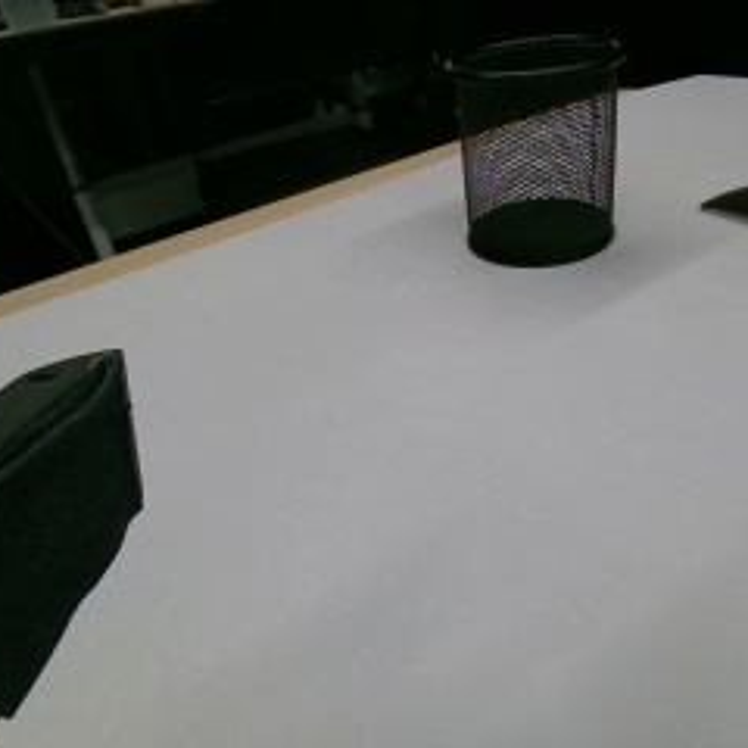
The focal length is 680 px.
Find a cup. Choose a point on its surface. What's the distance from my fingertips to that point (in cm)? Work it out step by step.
Where the fingertips would meet: at (475, 386), depth ≈ 11.2 cm
Cup: at (537, 85), depth ≈ 31.7 cm
Forward = object depth - fingertip depth = 31.7 - 11.2 = 20.5 cm
Right of the fingertips ≈ 4.8 cm
Down from the fingertips ≈ -13.8 cm
Straight-line distance = √(forward² + right² + down²) = √(20.5² + 4.8² + (-13.8)²) = 25.2 cm
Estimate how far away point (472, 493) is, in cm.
22.9
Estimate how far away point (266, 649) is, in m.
0.187
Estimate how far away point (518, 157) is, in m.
0.337
